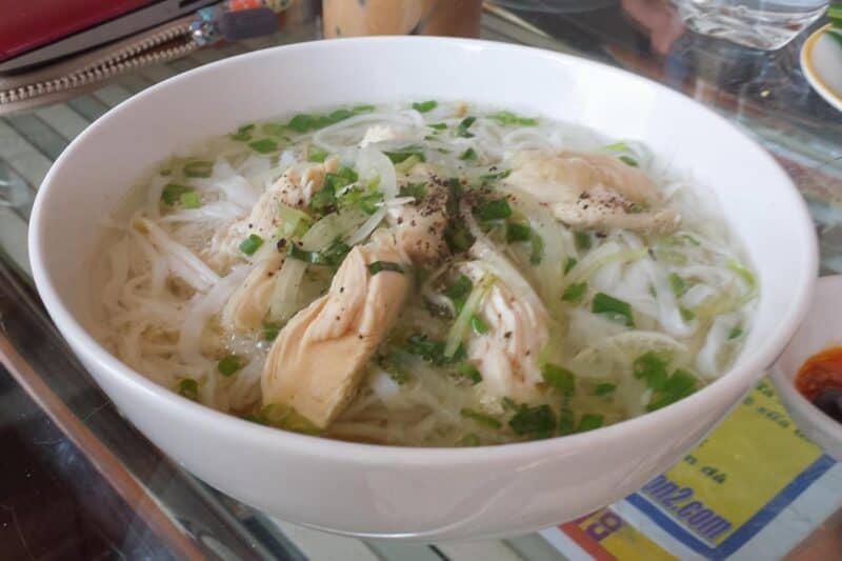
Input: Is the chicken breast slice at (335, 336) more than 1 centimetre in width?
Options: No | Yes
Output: Yes
